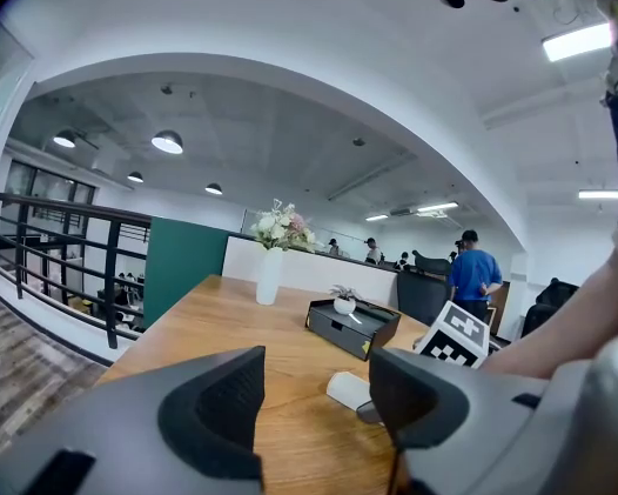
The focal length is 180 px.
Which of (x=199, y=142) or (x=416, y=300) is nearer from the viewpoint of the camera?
(x=416, y=300)

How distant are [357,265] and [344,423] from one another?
911 mm

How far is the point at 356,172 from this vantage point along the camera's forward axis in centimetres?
421.4

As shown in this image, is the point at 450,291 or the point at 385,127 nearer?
the point at 450,291

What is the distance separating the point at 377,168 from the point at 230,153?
3.680 m

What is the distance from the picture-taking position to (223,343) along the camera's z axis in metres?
0.306

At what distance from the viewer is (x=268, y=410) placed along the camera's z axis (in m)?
0.178

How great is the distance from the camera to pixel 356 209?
5688mm

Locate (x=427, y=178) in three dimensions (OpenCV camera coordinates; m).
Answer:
(2.601, -1.597, 3.405)

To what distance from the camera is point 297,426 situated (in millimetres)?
161

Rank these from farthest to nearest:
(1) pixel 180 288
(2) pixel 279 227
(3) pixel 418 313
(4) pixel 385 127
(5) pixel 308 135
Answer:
(5) pixel 308 135
(4) pixel 385 127
(3) pixel 418 313
(1) pixel 180 288
(2) pixel 279 227

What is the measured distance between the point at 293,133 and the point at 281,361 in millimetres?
3943

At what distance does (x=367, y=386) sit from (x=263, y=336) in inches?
9.82

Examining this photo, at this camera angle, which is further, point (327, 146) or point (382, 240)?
point (382, 240)

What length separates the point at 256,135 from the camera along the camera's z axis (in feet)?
11.522

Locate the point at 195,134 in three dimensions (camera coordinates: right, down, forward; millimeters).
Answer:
(-2582, -2620, 3368)

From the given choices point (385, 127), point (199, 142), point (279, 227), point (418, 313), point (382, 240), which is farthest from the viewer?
point (382, 240)

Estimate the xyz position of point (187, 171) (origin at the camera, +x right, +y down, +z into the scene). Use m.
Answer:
(-3.509, -2.266, 4.449)

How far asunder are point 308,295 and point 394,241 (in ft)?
17.668

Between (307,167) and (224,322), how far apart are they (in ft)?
15.354

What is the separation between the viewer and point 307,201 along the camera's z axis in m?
5.526

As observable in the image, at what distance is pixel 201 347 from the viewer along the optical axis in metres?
0.274

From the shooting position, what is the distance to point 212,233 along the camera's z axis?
32.82 inches
